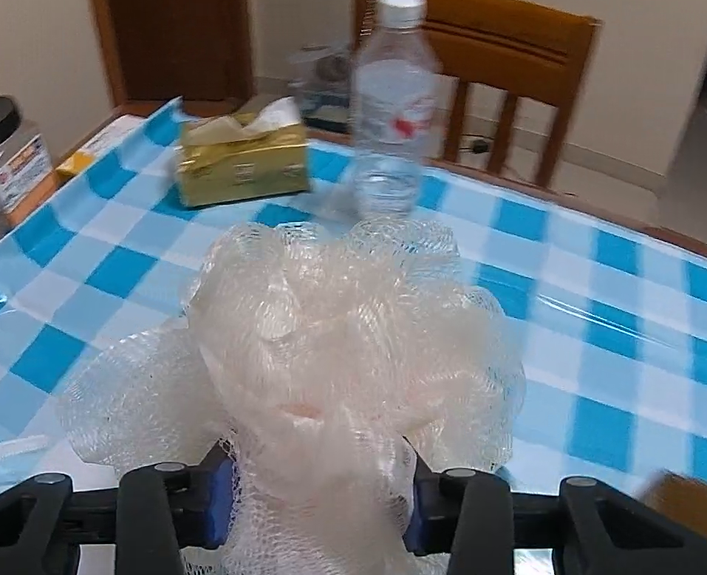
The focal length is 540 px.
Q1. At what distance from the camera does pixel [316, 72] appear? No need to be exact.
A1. Depth: 202 centimeters.

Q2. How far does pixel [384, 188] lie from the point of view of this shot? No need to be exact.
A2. I'd estimate 51 centimeters.

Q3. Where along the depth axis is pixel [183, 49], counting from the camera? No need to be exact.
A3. 211 centimeters from the camera.

